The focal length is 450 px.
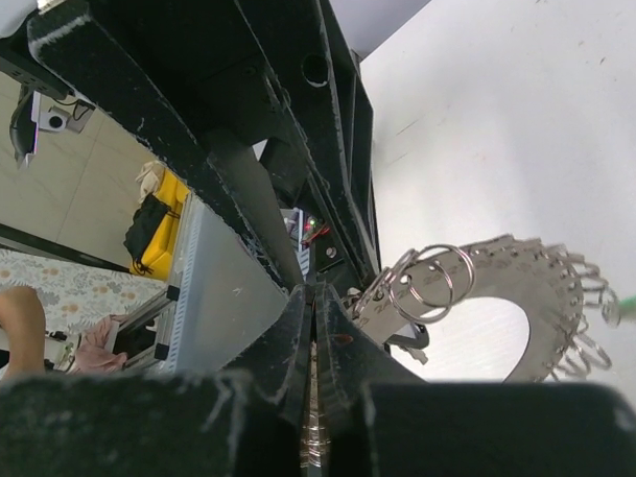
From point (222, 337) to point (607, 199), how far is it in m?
0.56

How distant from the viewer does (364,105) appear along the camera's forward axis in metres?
0.19

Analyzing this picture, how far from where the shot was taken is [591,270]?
1.094 ft

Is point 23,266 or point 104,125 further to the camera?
point 104,125

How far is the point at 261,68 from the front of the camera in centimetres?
13.9

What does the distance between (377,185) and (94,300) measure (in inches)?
88.77

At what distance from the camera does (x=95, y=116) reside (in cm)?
286.9

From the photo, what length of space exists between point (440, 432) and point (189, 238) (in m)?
1.02

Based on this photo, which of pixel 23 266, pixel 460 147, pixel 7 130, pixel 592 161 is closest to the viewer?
pixel 592 161

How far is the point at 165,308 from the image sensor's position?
0.94m

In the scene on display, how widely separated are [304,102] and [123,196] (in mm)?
2943

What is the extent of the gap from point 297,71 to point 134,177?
302.6 centimetres

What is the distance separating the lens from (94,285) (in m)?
2.43

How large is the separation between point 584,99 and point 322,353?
42.0 centimetres

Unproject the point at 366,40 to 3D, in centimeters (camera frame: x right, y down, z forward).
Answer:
(8.0, -33.3, 75.4)

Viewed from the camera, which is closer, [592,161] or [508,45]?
[592,161]

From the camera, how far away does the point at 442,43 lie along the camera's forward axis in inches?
23.38

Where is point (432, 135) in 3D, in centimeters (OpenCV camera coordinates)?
(13.7, -12.3, 53.7)

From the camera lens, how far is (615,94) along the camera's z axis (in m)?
0.38

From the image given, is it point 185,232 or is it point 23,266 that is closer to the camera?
point 185,232

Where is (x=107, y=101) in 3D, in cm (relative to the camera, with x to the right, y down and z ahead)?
(-6.1, -4.0, 13.1)

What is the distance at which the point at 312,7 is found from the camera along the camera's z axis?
119 mm

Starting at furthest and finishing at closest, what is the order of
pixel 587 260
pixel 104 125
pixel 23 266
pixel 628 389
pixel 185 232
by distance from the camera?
pixel 104 125, pixel 23 266, pixel 185 232, pixel 587 260, pixel 628 389
